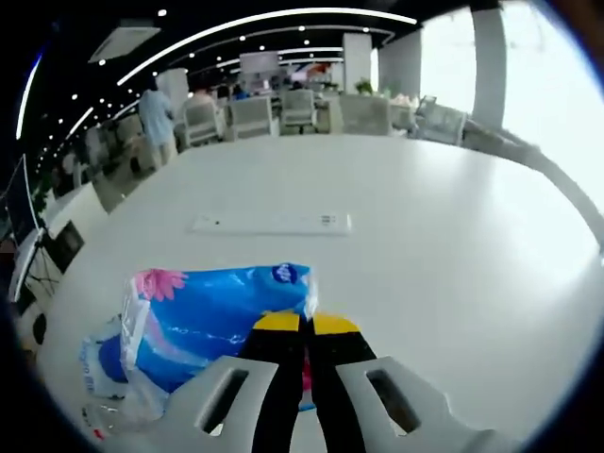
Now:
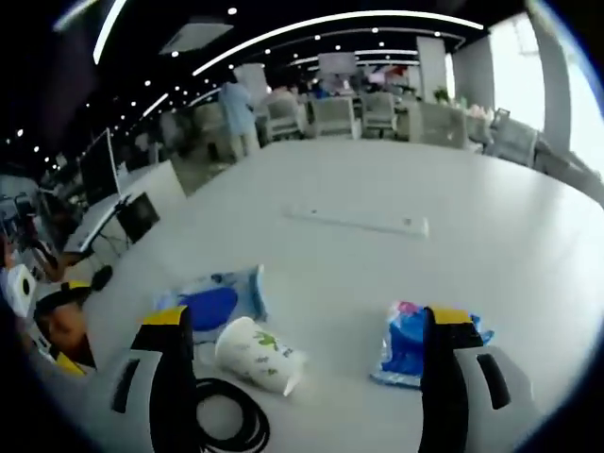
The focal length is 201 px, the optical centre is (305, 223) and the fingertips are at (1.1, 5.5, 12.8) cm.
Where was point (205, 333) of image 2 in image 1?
[126, 385]
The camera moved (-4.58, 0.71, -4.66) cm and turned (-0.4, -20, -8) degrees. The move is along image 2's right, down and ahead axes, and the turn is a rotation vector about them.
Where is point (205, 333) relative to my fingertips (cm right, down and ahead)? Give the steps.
Same point in image 1: (126, 385)
Lens distortion: too large to triangulate
Estimated depth ≈ 22.8 cm
Right of the camera ≈ -14.3 cm
Down from the camera ≈ 15.7 cm
From the fingertips = (right, down, depth) - fingertips = (-14.3, 15.7, 22.8) - (1.1, 5.5, 12.8) = (-15.4, 10.2, 10.0) cm
Between the fingers? no
